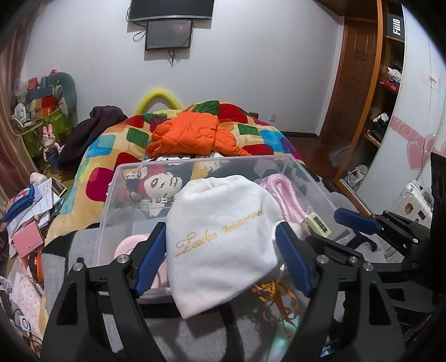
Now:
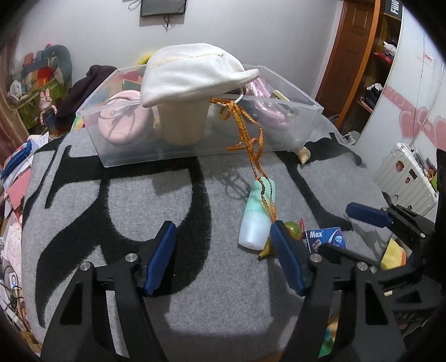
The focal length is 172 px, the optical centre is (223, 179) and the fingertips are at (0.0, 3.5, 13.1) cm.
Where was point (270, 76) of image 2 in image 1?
[296, 170]
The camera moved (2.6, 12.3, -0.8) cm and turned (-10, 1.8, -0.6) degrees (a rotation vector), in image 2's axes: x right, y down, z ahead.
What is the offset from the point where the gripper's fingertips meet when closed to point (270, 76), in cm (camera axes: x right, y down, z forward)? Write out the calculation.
Same point in image 1: (296, 170)
Lens distortion: too large to triangulate
Depth by eye ≈ 23.8 cm
Right of the camera ≈ 7.8 cm
Down from the camera ≈ -17.1 cm
Offset = (right, down, depth) - fingertips = (7.8, -17.1, 23.8) - (0.0, 3.5, 13.1) = (7.8, -20.6, 10.7) cm
Would closing now pinch that exact spot? no
